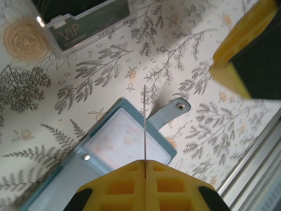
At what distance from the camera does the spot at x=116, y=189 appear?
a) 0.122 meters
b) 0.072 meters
b) 0.072 meters
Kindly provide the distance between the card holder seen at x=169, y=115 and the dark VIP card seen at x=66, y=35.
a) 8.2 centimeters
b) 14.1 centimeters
b) 14.1 centimeters
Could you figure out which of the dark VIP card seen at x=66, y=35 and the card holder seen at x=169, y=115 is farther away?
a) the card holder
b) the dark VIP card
a) the card holder
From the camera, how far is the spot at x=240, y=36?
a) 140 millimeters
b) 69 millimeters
a) 140 millimeters
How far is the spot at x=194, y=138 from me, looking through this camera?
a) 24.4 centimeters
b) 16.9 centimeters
a) 24.4 centimeters
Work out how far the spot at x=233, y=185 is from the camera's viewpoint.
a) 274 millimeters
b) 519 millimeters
a) 274 millimeters
